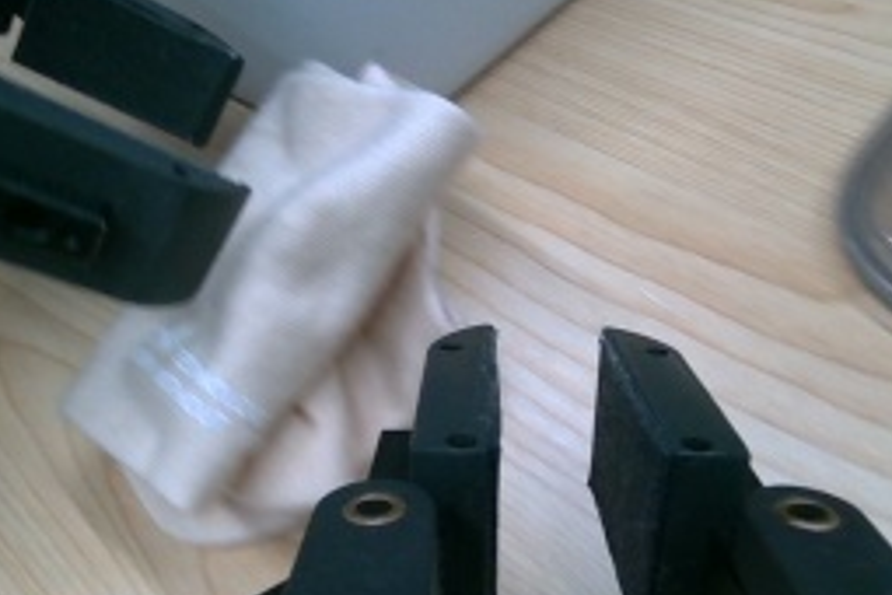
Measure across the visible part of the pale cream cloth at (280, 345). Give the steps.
Actual span ~ 9.3 cm
Edges: (162, 523), (443, 101)
Span in pixels = sqrt((443 - 162)**2 + (523 - 101)**2) = 507 px
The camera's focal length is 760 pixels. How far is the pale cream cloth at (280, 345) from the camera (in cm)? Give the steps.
Distance = focal length * actual span / span in pixels = 760 * 9.3 / 507 = 13.9 cm
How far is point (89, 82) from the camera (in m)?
0.163
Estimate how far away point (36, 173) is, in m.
0.104
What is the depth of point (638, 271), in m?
0.170
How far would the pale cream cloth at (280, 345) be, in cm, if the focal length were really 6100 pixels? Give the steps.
Distance = focal length * actual span / span in pixels = 6100 * 9.3 / 507 = 111.9 cm
